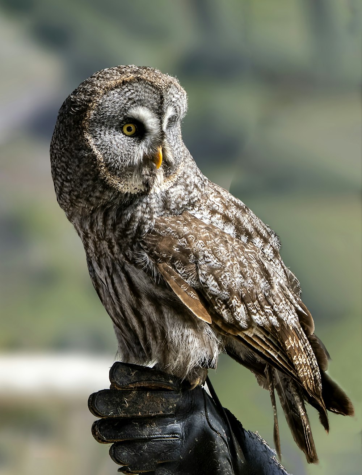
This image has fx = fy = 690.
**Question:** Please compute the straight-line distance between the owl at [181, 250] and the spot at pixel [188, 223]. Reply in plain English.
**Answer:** Between the owl at [181, 250] and the spot at pixel [188, 223], the distance is 42 mm.

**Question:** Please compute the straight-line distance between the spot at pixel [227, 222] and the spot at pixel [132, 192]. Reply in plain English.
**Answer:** distance from the spot at pixel [227, 222] to the spot at pixel [132, 192] is roughly 133 mm

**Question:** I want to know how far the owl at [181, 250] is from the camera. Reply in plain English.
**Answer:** The owl at [181, 250] appears at a camera distance of 806 mm.

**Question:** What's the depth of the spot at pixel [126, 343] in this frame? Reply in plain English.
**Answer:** In camera coordinates, the spot at pixel [126, 343] has a depth of 919 mm.

